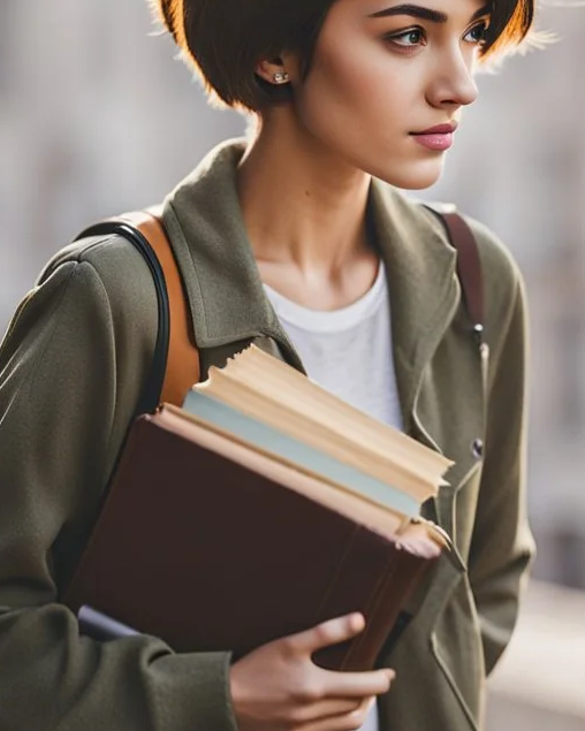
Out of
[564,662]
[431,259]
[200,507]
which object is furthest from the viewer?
[564,662]

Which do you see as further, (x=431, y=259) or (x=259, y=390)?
(x=431, y=259)

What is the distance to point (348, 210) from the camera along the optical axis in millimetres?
1992

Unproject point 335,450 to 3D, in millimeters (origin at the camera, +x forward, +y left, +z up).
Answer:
(1645, -41, -82)

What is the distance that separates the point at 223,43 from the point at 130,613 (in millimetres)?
614

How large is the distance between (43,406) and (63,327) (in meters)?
0.08

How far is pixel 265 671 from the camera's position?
5.45 ft

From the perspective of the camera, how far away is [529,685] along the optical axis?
5.08m

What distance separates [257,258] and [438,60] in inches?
12.6

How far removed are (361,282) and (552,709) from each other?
10.2 ft

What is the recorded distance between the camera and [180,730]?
169 cm

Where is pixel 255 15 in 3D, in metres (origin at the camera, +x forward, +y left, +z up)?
(1.81, 0.04, 0.37)

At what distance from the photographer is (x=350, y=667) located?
1.66 meters

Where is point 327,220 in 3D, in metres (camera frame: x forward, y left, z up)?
(1.98, -0.04, 0.17)

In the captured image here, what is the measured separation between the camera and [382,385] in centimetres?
196

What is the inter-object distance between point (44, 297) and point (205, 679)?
429 mm

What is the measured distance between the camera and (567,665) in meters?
5.83

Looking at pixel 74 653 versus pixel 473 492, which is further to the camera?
pixel 473 492

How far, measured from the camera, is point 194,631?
1722mm

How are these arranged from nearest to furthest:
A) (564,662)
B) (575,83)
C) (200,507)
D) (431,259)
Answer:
(200,507), (431,259), (564,662), (575,83)

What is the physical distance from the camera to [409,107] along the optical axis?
180 centimetres

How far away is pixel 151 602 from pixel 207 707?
0.40 feet

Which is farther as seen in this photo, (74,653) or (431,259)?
(431,259)
